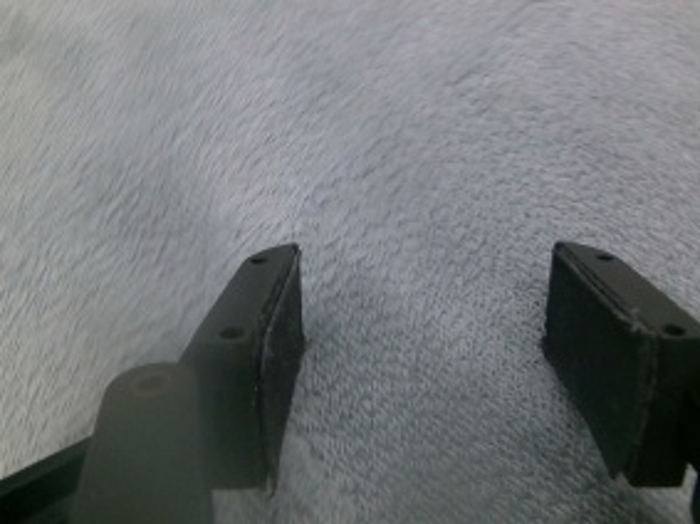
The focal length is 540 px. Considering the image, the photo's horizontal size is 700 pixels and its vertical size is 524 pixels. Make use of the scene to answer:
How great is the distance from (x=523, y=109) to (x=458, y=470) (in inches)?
3.79

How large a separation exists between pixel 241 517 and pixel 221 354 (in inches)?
1.60

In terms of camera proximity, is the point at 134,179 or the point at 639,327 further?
the point at 134,179

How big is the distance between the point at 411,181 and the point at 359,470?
0.214 ft

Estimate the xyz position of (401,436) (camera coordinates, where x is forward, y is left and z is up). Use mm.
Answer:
(95, -9, -31)

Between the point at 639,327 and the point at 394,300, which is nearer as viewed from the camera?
the point at 639,327

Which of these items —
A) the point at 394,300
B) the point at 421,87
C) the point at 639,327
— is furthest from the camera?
the point at 421,87

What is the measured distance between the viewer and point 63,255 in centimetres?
15.3

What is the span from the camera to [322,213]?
4.91 inches

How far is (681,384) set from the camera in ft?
0.221

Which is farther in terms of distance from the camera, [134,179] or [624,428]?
[134,179]

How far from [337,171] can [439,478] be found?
0.074m

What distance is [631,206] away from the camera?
4.56 inches

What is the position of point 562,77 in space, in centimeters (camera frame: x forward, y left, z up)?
(15.6, -6.3, 5.5)

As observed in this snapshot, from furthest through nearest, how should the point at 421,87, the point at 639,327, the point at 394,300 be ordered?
1. the point at 421,87
2. the point at 394,300
3. the point at 639,327

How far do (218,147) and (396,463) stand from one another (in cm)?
10.7

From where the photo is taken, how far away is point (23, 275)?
0.152 m

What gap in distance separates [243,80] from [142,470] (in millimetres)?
141

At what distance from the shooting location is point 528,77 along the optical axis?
157 mm

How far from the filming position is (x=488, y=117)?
13.8 cm

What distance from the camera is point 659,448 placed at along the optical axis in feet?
0.230

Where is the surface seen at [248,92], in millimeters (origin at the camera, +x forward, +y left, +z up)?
(169, 31, 53)

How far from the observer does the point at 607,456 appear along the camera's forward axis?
0.254 feet
